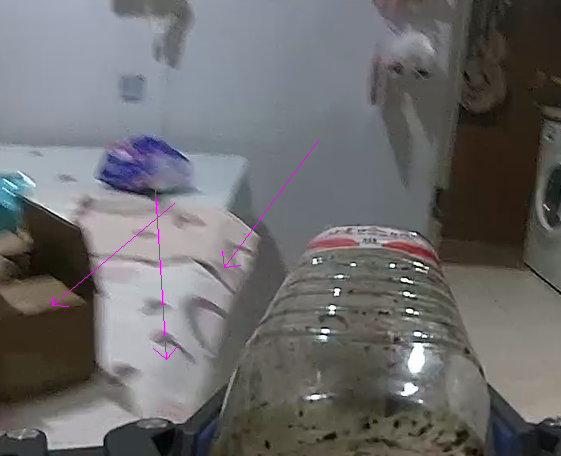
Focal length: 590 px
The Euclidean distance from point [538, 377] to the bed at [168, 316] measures 182 centimetres.
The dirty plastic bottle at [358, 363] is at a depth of 11 centimetres.
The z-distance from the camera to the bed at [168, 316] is 42 centimetres.
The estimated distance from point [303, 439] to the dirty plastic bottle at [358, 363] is 2 centimetres.
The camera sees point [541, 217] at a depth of 293 centimetres.
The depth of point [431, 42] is 115 centimetres.
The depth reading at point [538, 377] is 188 centimetres.
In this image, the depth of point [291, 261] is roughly 129 centimetres.
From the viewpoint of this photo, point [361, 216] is 126 centimetres away.
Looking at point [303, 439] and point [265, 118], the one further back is point [265, 118].
